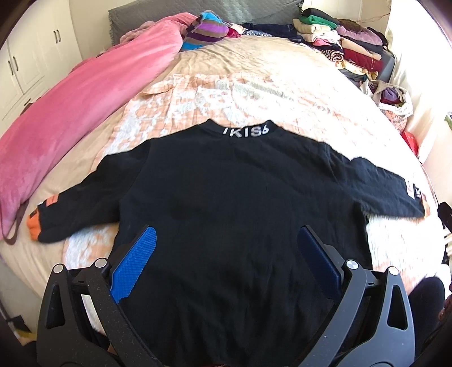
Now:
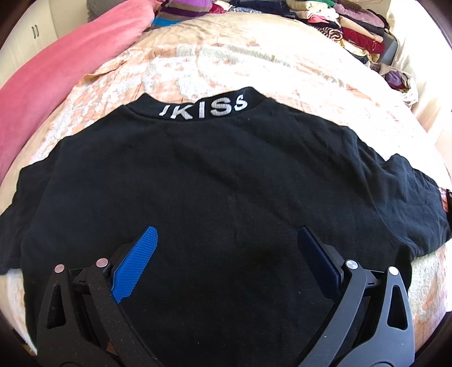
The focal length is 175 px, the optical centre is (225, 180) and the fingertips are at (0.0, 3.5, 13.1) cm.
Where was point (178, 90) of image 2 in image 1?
[225, 117]
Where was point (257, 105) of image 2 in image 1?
[274, 131]
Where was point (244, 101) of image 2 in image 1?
[267, 128]
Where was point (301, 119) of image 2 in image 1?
[297, 139]
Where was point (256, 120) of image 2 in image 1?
[273, 138]
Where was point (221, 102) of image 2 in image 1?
[256, 129]
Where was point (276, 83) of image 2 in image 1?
[284, 115]
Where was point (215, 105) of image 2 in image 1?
[253, 130]
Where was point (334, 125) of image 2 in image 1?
[315, 142]
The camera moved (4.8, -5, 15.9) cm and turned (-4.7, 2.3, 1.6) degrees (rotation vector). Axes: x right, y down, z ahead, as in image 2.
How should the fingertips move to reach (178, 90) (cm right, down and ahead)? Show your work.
Match in image 1: (225, 117)
Lens distortion: too large to triangulate
Depth ≈ 21.9 cm
Right of the camera ≈ -6.7 cm
Down from the camera ≈ -12.8 cm
From the fingertips = (right, down, depth) − fingertips = (-6.7, -12.8, 21.9) − (0.0, 3.5, 13.1) = (-6.7, -16.3, 8.8) cm
Between the fingers? no
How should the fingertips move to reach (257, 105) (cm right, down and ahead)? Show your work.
Match in image 1: (274, 131)
Lens distortion: small
With the camera's turn undone = (274, 131) rotated by (4.7, -2.3, -1.6) degrees = (266, 114)
Parallax in x = 266 − 257 = 9 px, too small to triangulate
Depth ≈ 17.3 cm
Right of the camera ≈ 3.5 cm
Down from the camera ≈ -8.0 cm
From the fingertips = (right, down, depth) − fingertips = (3.5, -8.0, 17.3) − (0.0, 3.5, 13.1) = (3.5, -11.5, 4.2) cm
Between the fingers? no
